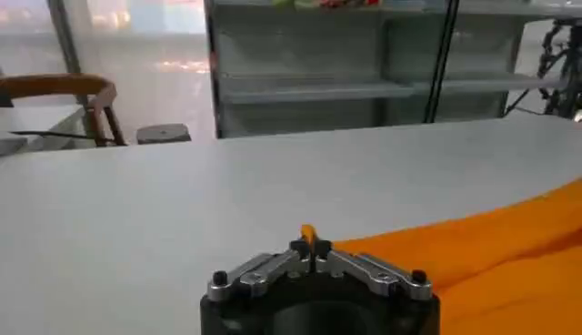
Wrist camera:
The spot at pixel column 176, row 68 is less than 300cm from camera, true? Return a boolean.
true

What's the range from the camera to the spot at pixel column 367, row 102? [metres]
approx. 1.742m

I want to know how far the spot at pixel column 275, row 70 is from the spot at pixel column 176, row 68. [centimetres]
approx. 56.6cm

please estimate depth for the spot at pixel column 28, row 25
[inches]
approx. 57.0in

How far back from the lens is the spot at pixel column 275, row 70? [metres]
approx. 1.571m

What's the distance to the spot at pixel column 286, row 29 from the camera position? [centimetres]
approx. 150.0cm

